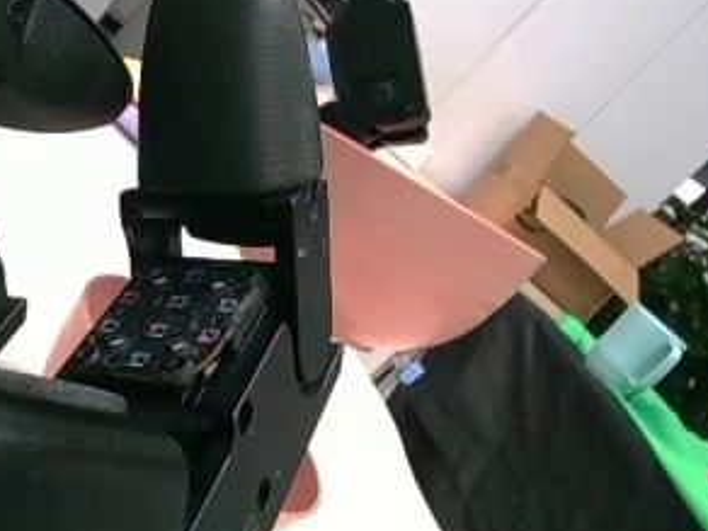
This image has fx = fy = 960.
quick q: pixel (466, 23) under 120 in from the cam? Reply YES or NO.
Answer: YES
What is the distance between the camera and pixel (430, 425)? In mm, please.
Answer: 1186 mm
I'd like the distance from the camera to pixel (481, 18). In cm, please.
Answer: 232.6 cm
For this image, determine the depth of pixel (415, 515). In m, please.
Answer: 0.679 m
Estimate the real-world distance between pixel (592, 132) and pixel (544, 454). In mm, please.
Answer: 1557 mm
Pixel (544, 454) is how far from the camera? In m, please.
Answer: 1.104 m
